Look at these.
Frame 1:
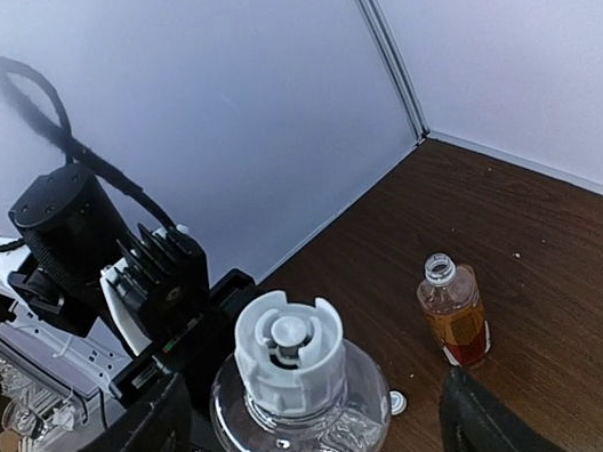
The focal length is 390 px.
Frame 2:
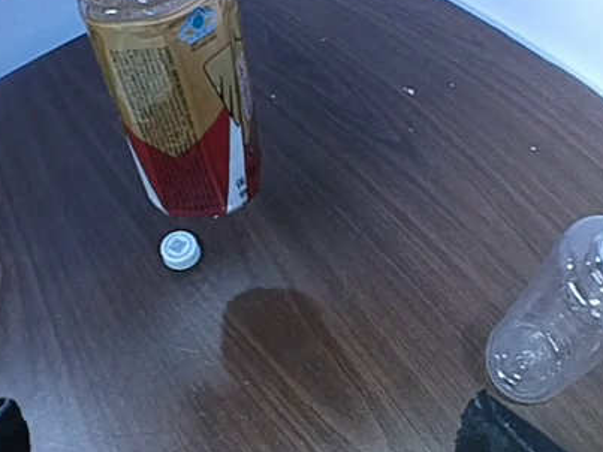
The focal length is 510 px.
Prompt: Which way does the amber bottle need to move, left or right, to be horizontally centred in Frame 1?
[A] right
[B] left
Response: [B] left

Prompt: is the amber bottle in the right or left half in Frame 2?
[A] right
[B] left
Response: [B] left

